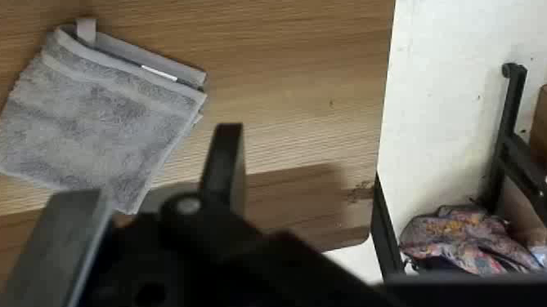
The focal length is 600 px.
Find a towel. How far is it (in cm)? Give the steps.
Pixel: (106, 100)
Edges: (16, 83), (168, 154)
Size in the image = sqrt((168 - 16)^2 + (154 - 83)^2) = 168 px
True size: about 16.8 cm
Depth = focal length * true size / size in the image = 600 * 16.8 / 168 = 60.0 cm
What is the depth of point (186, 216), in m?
0.110
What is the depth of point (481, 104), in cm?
170.1
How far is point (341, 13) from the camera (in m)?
0.638
